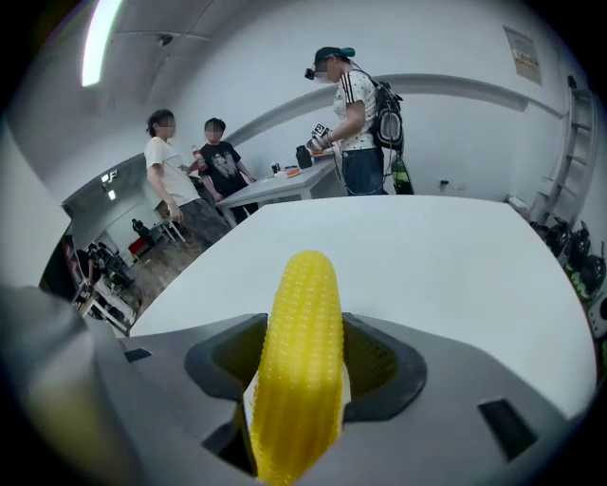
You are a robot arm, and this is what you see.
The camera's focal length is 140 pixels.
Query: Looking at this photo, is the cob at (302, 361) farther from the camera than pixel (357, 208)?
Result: No
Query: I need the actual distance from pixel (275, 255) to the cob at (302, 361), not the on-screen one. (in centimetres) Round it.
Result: 23cm
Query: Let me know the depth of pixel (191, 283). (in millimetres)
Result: 287mm
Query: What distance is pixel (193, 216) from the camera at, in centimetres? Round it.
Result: 96cm
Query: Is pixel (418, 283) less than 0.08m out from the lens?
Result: No
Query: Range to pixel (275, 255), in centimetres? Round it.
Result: 29cm
